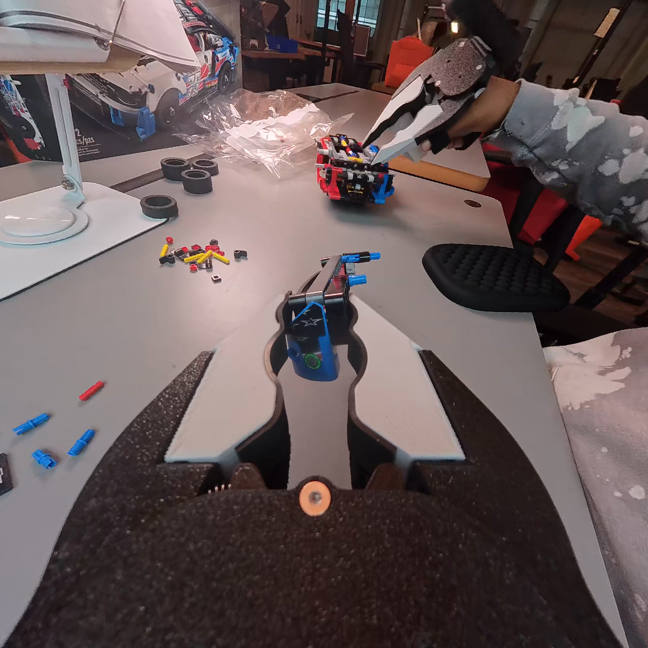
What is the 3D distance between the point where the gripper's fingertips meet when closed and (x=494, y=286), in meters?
0.274

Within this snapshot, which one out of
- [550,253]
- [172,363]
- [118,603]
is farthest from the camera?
[550,253]

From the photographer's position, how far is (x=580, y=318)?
44.5 cm

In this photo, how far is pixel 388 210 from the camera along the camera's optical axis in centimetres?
49.1

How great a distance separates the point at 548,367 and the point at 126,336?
1.348ft

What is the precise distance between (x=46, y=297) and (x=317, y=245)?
28.8cm

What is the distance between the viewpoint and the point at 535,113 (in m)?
0.331

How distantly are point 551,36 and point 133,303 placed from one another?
7.344 metres

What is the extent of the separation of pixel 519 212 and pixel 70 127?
3.438ft

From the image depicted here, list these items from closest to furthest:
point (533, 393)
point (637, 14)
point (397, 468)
point (397, 468), point (533, 393), point (637, 14)

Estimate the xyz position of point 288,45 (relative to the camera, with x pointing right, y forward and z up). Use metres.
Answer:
(-0.393, 3.027, 3.102)

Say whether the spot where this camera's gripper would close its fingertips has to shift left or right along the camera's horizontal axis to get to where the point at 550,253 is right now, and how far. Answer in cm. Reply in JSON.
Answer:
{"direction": "right", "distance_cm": 81.1}

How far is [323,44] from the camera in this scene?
125.52 inches

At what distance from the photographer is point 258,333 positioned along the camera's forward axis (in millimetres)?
103

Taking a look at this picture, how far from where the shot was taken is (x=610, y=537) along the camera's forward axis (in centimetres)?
17.5

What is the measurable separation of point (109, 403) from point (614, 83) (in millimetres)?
5194

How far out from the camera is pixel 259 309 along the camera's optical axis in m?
0.275

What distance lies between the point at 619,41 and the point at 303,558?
24.095ft

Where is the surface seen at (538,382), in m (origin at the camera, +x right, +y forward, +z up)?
(0.206, 0.261, -0.057)

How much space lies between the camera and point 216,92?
569 millimetres

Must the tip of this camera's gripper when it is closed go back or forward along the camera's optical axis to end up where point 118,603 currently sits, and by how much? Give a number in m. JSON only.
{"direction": "back", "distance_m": 0.113}

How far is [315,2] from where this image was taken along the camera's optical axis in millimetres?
4402

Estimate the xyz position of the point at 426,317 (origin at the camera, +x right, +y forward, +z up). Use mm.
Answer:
(114, 303, 8)

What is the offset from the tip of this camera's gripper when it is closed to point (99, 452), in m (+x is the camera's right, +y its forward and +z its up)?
(-0.140, 0.017, -0.094)

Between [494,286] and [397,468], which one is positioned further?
[494,286]

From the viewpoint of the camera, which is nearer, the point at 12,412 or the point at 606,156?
the point at 12,412

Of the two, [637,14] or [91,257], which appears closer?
[91,257]
